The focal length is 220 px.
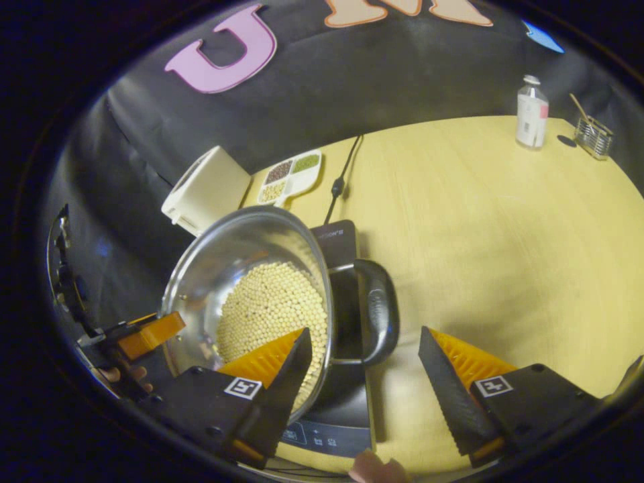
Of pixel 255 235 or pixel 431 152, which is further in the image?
pixel 431 152

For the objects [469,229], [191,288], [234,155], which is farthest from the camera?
[234,155]

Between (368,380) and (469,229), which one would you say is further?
(469,229)

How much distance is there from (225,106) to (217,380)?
0.555 m

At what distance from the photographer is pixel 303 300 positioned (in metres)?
0.226

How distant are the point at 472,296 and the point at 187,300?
38.3cm

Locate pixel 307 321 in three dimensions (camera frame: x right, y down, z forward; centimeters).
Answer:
(-1.8, 9.3, 20.9)

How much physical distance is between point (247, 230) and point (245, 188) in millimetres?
339

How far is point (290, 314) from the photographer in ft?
0.739

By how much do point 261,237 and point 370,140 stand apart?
37.9cm

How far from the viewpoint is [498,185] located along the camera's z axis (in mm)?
241

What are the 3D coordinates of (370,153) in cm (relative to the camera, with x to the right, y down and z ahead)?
(9.7, -21.6, 42.4)

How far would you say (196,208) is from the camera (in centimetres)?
39.8

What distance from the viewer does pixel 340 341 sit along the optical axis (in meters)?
0.193

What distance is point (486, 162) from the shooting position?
0.897 feet

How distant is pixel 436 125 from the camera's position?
388mm

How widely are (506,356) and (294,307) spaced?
24.6 centimetres

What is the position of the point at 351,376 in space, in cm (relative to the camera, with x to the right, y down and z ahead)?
(2.1, 14.6, 16.8)

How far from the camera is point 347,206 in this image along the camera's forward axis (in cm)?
36.3

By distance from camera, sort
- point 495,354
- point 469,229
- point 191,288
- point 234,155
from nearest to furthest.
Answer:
point 495,354 < point 469,229 < point 191,288 < point 234,155

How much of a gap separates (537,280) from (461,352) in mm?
182

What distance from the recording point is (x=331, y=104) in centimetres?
40.2
